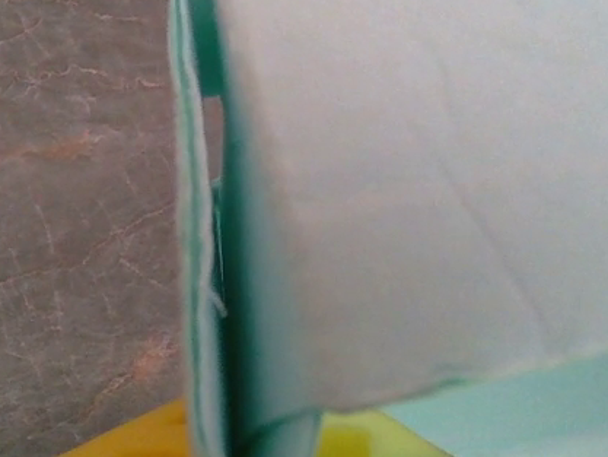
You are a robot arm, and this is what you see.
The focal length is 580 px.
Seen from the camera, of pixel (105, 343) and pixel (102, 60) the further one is pixel (102, 60).
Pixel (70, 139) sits 10 inches from the camera.
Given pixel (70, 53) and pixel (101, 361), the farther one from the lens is pixel (70, 53).
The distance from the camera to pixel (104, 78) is 11 inches.
